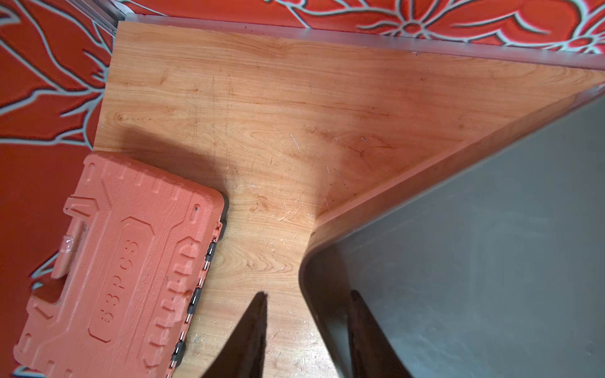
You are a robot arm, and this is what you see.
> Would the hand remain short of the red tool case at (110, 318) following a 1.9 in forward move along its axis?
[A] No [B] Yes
B
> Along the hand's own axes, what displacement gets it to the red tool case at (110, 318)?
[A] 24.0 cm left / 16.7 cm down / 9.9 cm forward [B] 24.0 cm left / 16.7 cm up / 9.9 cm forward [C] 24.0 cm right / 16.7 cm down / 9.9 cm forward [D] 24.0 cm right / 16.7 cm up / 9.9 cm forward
A
